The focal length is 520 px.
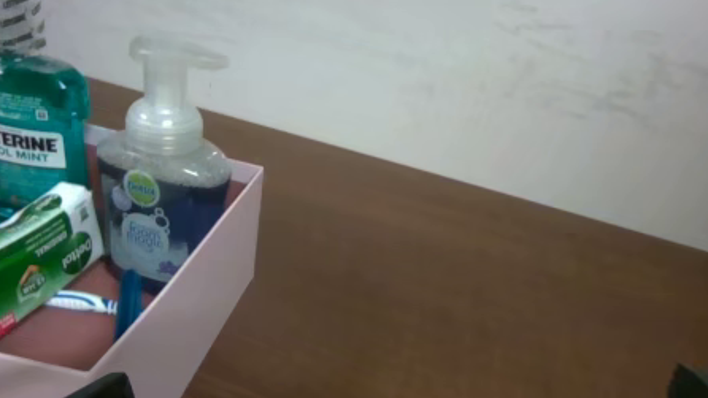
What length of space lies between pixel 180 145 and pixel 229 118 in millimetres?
373

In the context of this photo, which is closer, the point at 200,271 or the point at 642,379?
the point at 200,271

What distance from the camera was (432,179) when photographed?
24.26 inches

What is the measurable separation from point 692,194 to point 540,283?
257 millimetres

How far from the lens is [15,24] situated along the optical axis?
0.984 feet

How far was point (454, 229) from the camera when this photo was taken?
1.696 ft

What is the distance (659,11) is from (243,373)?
509 mm

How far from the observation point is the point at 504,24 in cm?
54.4

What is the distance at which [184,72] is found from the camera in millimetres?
303

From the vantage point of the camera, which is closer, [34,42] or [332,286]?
[34,42]

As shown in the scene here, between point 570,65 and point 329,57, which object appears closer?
point 570,65

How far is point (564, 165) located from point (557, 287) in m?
0.19

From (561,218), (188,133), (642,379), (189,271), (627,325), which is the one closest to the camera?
(189,271)

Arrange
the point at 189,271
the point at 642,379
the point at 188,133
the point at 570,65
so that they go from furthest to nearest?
the point at 570,65
the point at 642,379
the point at 188,133
the point at 189,271

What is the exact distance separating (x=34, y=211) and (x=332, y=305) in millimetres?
198

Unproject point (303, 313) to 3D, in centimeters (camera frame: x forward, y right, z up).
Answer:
(36.8, -3.5, -8.2)

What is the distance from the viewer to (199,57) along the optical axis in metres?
0.65

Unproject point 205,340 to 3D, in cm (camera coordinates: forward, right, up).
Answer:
(30.7, -8.7, -8.4)

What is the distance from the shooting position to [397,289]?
41.2cm

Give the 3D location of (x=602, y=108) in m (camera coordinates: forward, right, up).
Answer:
(0.552, 0.274, 0.100)

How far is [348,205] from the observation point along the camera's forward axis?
52.0 cm

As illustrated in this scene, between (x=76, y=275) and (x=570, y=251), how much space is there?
1.450 feet

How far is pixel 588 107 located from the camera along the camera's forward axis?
1.823 ft
